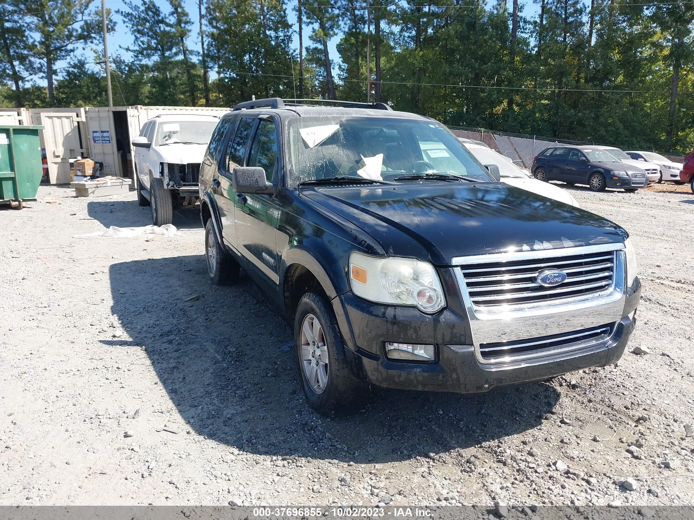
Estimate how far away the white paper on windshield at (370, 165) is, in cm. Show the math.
Opposite edges: (380, 153), (380, 180)
True span ~ 21.3 cm
Apparent span = 180 - 153 = 27 px
Focal length ~ 540 px
Distance = focal length * true span / apparent span = 540 * 21.3 / 27 = 426.0 cm
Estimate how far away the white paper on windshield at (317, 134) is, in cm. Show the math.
Opposite edges: (300, 133), (340, 126)
True span ~ 31.8 cm
Apparent span = sqrt((340 - 300)**2 + (133 - 126)**2) = 41 px
Distance = focal length * true span / apparent span = 540 * 31.8 / 41 = 418.8 cm
